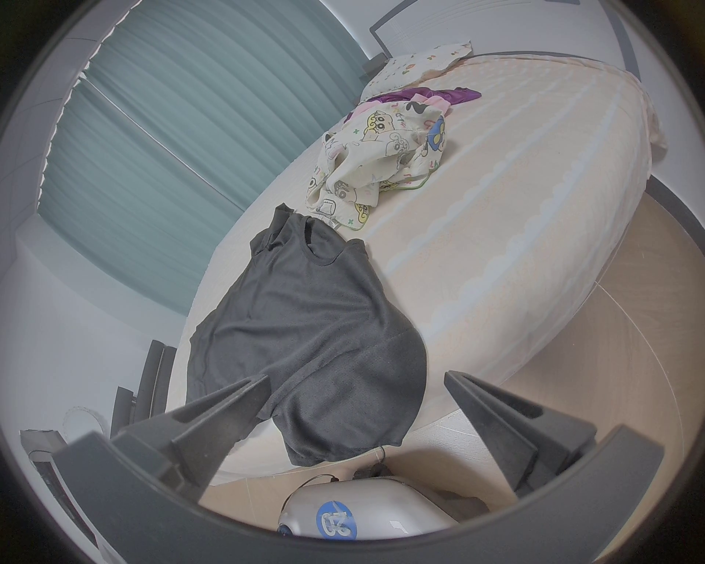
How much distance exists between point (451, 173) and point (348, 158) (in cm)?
13.5

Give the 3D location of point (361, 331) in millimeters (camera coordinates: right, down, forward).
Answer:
(7, 42, 163)

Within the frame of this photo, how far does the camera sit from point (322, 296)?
0.732 feet

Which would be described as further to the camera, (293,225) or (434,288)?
(293,225)

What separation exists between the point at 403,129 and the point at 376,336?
25.9 cm

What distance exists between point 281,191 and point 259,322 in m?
0.676

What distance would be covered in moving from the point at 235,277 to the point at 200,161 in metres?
1.439

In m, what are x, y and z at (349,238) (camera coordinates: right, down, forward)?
(-0.005, -0.064, 0.271)

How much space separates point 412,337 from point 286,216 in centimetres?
40.4

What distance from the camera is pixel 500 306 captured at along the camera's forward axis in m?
0.125

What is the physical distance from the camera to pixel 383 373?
14.2 centimetres

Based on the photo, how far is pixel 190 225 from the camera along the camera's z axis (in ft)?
4.618

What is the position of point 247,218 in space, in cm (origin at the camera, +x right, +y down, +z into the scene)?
(-59.0, -36.0, 95.8)

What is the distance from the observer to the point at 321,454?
0.147 m

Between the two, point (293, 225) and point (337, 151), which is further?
point (293, 225)

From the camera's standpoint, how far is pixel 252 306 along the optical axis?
1.052 ft

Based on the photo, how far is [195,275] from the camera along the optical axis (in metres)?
1.731

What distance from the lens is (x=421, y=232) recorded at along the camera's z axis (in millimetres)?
194

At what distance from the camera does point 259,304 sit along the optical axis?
1.014 feet

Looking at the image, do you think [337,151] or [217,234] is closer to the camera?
[337,151]

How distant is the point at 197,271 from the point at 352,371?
2.297 meters

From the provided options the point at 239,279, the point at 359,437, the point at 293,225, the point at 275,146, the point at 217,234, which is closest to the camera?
the point at 359,437

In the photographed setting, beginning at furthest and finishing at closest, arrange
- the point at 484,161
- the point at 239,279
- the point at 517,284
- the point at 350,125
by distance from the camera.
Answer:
the point at 239,279, the point at 350,125, the point at 484,161, the point at 517,284
